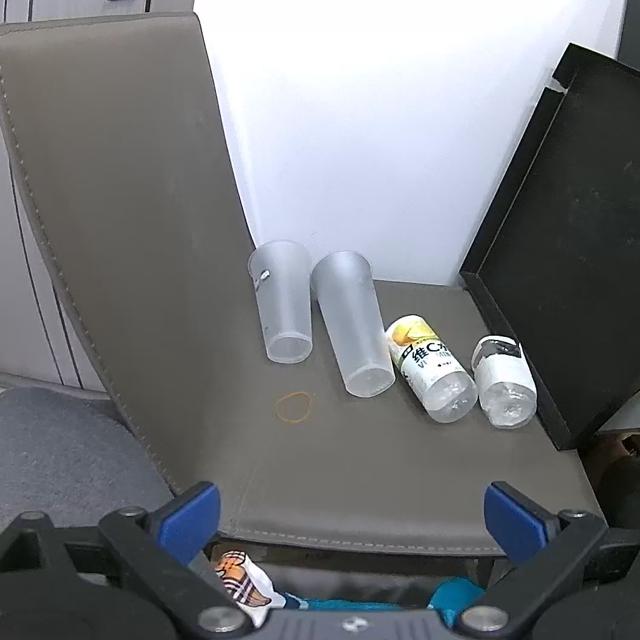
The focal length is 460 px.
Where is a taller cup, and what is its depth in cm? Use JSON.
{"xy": [352, 324], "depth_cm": 52.1}
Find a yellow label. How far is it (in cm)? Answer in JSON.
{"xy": [428, 366], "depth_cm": 48.4}
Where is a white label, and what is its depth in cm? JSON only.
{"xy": [504, 375], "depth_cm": 47.9}
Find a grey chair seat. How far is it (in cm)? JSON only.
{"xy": [389, 479], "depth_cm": 43.3}
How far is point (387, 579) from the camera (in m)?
0.383
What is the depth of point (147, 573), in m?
0.069
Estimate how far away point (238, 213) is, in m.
0.549
